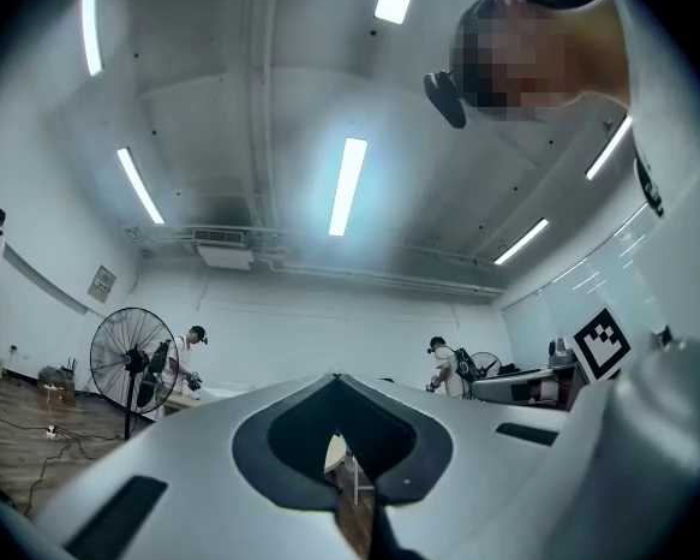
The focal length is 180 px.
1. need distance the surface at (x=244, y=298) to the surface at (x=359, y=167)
Around 274 centimeters, point to point.
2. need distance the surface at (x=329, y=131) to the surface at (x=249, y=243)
Around 207 centimeters, point to point.
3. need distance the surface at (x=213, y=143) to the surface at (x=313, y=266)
Around 225 centimeters, point to point.
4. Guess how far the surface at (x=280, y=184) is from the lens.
Roughly 240 centimeters.
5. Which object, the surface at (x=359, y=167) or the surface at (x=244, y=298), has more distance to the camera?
The surface at (x=244, y=298) sits farther back.
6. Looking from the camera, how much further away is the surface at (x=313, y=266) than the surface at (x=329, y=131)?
It's 92 centimeters farther away.
